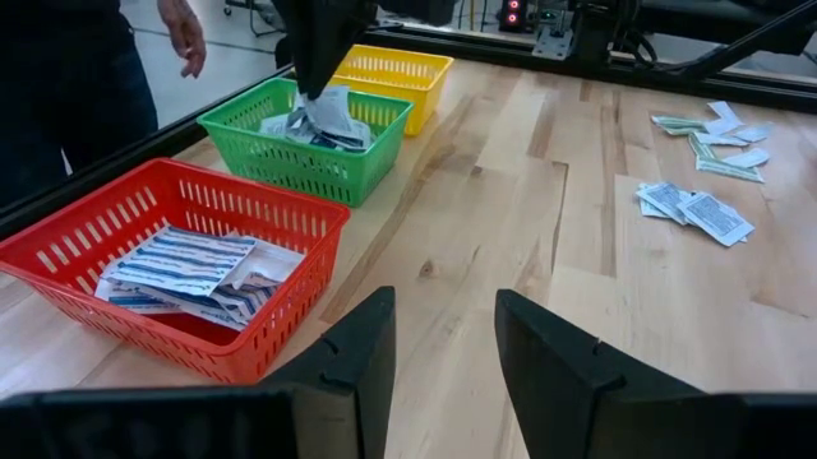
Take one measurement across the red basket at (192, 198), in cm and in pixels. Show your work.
True size ≈ 15.6 cm
Opposite edges: (39, 223), (314, 303)
Size in the image = √((314 - 39)² + (303 - 223)²) = 286 px
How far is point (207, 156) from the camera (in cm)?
40.2
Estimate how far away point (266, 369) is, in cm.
22.3
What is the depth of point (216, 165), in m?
0.390
